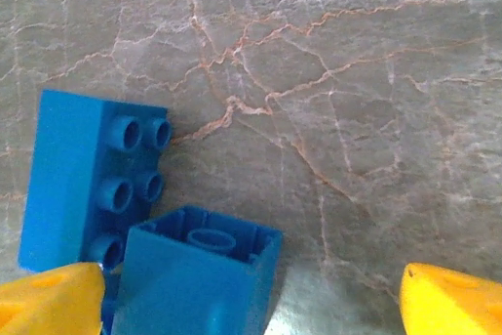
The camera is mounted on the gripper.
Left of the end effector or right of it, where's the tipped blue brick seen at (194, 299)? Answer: left
